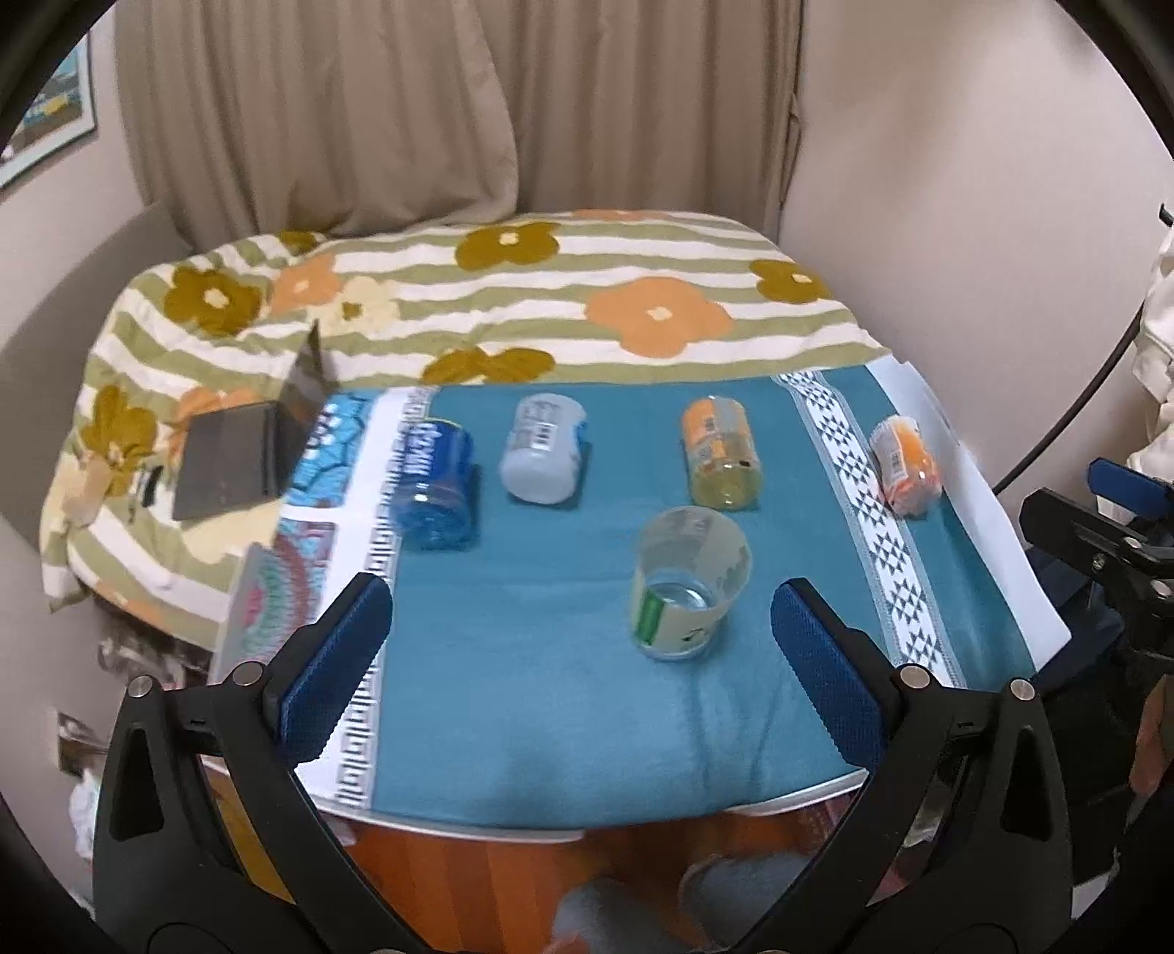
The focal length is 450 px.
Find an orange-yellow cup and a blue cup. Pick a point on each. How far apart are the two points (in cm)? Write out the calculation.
Orange-yellow cup: pixel (720, 456), depth ≈ 33.4 cm
Blue cup: pixel (436, 483), depth ≈ 31.5 cm
Gap across the image ≈ 21.1 cm
Depth gap = 33.4 − 31.5 = 1.9 cm
Straight-line distance = √(gap across the image² + depth gap²) = √(21.1² + 1.9²) = 21.2 cm
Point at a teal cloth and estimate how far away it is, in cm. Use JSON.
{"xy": [573, 704], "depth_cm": 26.7}
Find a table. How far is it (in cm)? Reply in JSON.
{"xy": [799, 795], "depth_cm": 21.0}
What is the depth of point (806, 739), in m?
0.239
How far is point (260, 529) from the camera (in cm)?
55.6
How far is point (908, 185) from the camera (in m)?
0.711
